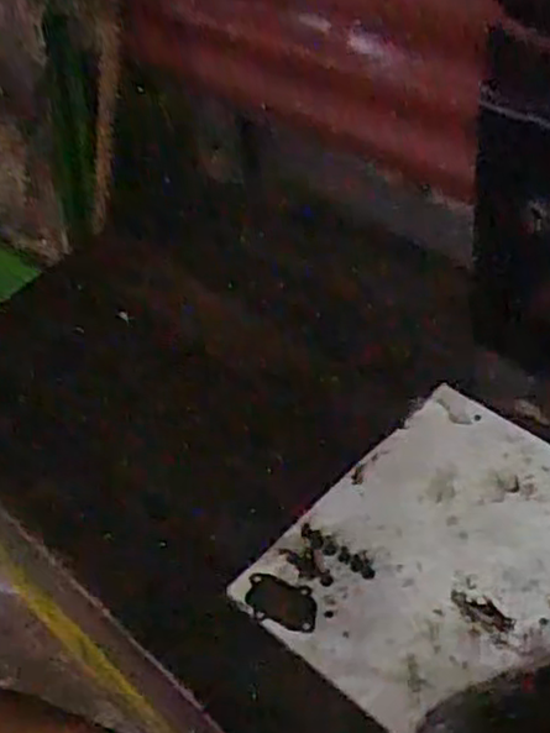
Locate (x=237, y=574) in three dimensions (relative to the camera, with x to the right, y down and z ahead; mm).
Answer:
(-37, 205, 834)

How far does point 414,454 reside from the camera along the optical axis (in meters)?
0.895

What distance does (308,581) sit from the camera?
32.27 inches

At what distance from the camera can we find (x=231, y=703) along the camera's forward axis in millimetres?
766

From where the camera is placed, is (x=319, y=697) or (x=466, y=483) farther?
(x=466, y=483)

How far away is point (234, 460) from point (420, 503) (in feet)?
0.642

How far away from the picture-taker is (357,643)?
30.47 inches

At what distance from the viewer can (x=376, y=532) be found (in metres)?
0.847

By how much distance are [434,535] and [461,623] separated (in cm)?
9.3

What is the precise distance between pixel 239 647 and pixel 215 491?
0.157 meters

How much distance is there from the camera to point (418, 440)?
90.2 centimetres

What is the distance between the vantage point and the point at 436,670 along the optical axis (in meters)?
0.751

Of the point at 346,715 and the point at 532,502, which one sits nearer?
the point at 346,715

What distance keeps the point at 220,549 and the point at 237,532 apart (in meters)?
0.024

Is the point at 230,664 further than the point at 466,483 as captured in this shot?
No

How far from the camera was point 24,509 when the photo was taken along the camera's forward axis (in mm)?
846

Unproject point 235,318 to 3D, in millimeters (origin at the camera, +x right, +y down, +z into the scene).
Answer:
(-35, -42, 780)

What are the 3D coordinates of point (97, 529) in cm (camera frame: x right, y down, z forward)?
(-17.7, 16.3, 85.1)

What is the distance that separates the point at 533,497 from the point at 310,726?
0.321m

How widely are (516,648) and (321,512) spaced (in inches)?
8.99

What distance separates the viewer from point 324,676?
762 millimetres
